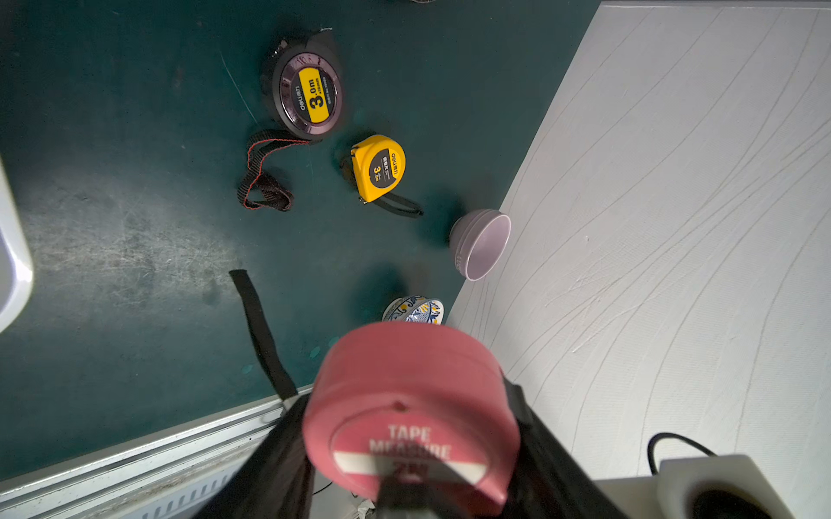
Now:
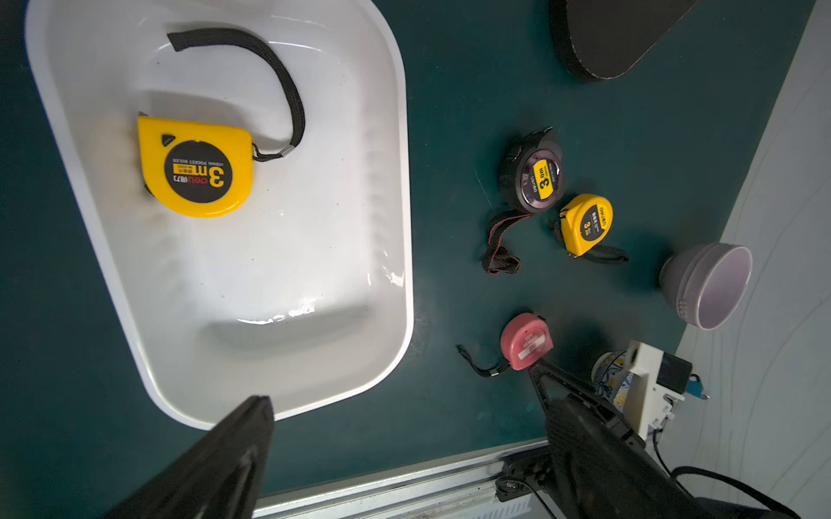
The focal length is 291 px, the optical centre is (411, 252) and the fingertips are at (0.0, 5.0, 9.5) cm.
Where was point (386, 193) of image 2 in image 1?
out of view
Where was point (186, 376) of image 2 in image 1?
out of view
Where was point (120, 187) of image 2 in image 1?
out of view
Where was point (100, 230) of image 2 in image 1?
out of view
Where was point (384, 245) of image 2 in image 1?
out of view
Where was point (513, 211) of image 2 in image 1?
[283, 132]
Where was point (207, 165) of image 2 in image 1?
out of view
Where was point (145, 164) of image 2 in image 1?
out of view
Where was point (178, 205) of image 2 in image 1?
out of view
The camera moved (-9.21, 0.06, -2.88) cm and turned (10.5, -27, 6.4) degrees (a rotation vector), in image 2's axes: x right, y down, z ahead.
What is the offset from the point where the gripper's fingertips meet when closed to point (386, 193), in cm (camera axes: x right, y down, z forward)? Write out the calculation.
In image 1: out of view, so can't triangulate
Depth by eye ≈ 21.3 cm
Right of the camera ≈ -1.8 cm
Down from the camera ≈ -4.0 cm
From the fingertips = (right, down, depth) − fingertips = (-1.8, -4.0, 21.3) − (0.0, 5.0, 9.5) = (-1.8, -9.0, 11.8) cm
Between the fingers? no
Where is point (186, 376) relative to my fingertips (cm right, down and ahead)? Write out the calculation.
In image 1: out of view, so can't triangulate
Depth by eye ≈ 19.3 cm
Right of the camera ≈ -14.9 cm
Down from the camera ≈ 7.8 cm
From the fingertips = (right, down, depth) − fingertips = (-14.9, 7.8, 19.3) − (0.0, 5.0, 9.5) = (-14.9, 2.8, 9.8) cm
Between the fingers? no
